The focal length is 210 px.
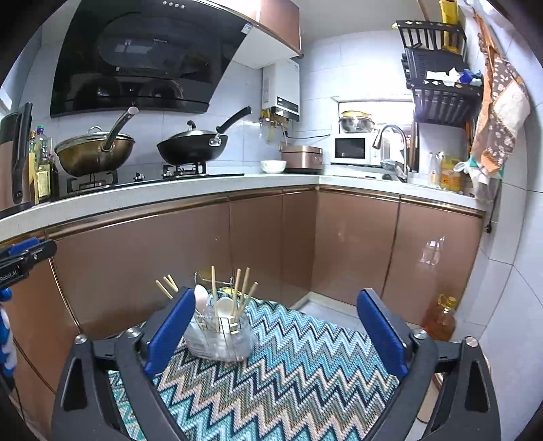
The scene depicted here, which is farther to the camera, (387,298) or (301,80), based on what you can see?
(301,80)

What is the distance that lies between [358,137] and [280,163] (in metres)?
0.634

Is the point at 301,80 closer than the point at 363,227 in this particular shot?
No

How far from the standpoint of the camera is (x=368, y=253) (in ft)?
3.318

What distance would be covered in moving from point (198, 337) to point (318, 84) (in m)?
1.929

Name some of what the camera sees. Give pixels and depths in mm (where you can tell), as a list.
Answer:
- zigzag cloth [288,366]: 359 mm
- clear utensil holder [221,339]

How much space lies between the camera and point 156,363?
6.5 cm

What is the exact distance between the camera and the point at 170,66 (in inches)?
25.40

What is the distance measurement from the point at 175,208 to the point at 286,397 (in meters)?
0.517

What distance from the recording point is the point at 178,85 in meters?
0.772

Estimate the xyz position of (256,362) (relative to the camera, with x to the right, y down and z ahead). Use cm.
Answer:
(-4.2, 27.1, 37.0)

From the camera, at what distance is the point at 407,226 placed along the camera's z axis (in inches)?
33.56

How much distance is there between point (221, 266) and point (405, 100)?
1641 millimetres

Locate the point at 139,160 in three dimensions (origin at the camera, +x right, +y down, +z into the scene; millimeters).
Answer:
(-690, -357, 853)

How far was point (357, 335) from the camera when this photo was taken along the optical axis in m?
0.437

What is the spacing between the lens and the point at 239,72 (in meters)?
1.174

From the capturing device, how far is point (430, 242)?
0.790 metres

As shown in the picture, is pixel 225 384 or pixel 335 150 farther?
pixel 335 150
